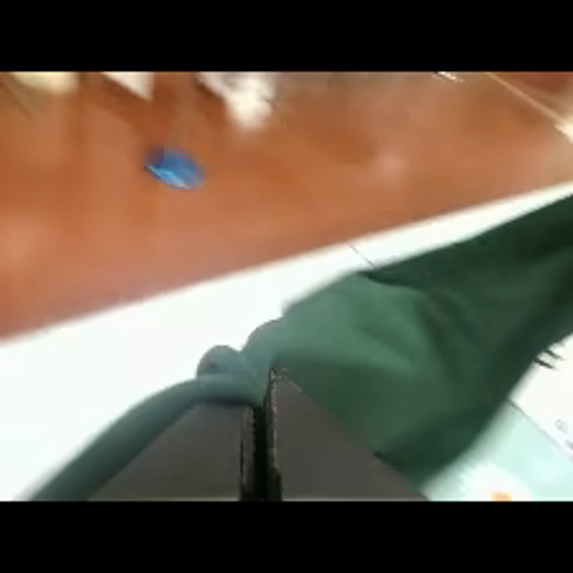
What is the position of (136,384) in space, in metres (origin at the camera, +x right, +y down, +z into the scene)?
(-0.174, 0.119, 0.825)

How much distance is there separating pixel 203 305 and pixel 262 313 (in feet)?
0.32

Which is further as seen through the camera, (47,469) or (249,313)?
(249,313)

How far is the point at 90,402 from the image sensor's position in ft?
2.58

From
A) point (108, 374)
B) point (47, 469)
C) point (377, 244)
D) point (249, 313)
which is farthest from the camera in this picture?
point (377, 244)

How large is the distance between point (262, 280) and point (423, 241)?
0.43 metres

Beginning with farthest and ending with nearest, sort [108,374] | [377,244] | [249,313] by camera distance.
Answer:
1. [377,244]
2. [249,313]
3. [108,374]

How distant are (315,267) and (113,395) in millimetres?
481

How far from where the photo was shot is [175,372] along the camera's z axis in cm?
86.1

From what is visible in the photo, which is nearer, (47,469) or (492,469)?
(47,469)

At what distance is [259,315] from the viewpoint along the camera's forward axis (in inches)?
39.37

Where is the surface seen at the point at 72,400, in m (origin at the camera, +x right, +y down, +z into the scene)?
(-0.246, 0.132, 0.780)

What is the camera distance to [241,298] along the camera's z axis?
3.340 ft

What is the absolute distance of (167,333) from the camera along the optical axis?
0.91 m

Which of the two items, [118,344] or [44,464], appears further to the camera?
[118,344]

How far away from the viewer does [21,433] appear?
0.73 metres

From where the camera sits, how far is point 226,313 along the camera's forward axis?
981mm

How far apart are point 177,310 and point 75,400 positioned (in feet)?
0.76

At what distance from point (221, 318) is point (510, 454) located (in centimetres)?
48.8

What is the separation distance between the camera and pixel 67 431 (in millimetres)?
747

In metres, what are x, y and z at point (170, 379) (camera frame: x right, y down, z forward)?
(-0.133, 0.115, 0.849)

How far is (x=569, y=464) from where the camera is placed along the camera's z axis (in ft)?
3.11

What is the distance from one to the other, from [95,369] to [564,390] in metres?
0.80
